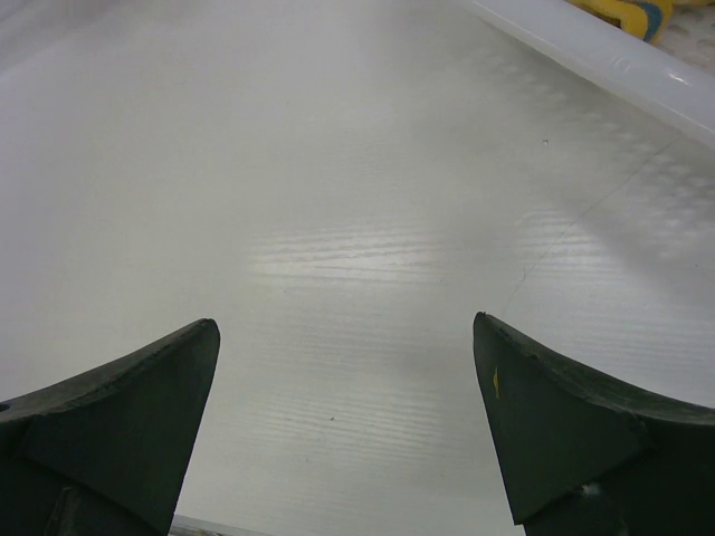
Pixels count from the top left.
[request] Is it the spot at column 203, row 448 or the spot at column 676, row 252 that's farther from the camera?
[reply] the spot at column 203, row 448
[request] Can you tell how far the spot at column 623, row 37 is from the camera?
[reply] about 14 centimetres
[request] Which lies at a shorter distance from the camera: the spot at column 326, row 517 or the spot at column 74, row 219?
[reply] the spot at column 326, row 517
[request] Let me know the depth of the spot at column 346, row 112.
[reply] about 28 centimetres
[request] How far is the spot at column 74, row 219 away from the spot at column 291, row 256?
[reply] about 20 centimetres
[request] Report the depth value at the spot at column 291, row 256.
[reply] about 29 centimetres
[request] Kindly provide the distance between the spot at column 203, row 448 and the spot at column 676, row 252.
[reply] about 31 centimetres
